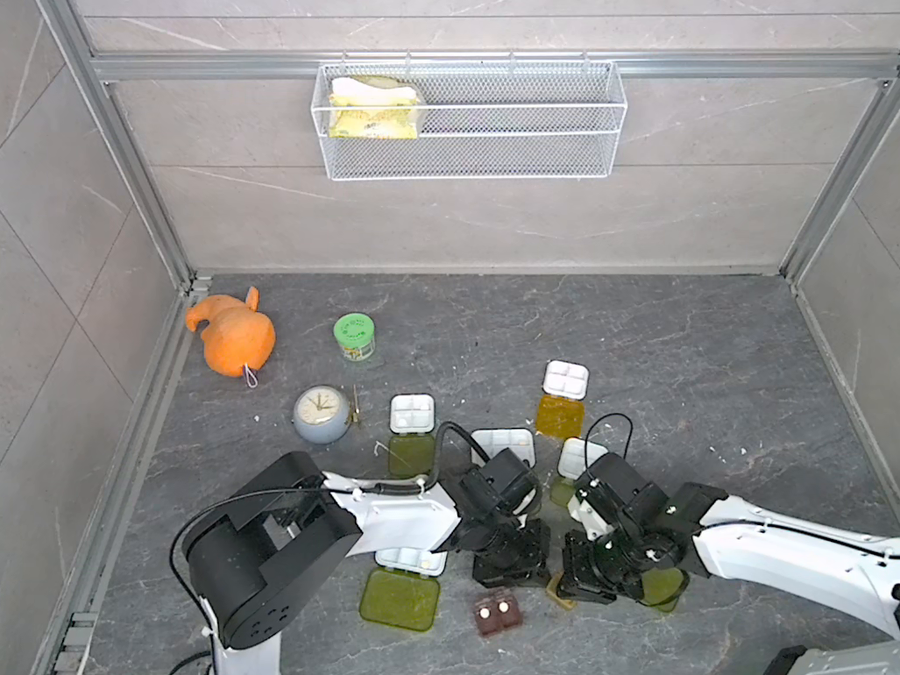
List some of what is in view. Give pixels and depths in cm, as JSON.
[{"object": "amber pillbox at back", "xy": [560, 410], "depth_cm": 104.0}, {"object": "orange plush toy", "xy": [237, 337], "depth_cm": 103.0}, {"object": "green lidded round jar", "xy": [354, 332], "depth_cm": 107.8}]
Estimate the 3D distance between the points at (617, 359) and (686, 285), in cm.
24.0
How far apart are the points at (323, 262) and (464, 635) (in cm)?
73.9
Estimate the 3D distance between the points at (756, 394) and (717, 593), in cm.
35.0
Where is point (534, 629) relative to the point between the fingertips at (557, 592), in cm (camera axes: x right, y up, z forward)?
-3.1, -4.8, -0.2
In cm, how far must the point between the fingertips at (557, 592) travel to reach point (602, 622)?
7.3
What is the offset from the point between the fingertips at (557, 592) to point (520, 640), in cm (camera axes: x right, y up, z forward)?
-4.9, -5.8, -0.8
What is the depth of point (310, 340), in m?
1.134
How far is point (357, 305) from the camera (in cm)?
118.7
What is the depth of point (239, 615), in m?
0.464
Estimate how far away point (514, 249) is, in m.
1.232
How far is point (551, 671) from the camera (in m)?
0.794
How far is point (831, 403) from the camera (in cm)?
105.2
